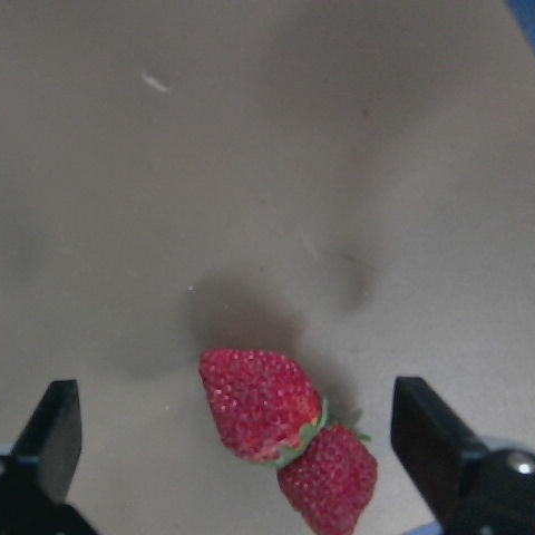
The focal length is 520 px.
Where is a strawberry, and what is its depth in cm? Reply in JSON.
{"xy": [329, 484], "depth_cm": 15.3}
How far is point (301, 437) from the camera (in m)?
0.143
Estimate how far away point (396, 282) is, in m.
0.145
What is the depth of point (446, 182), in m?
0.130
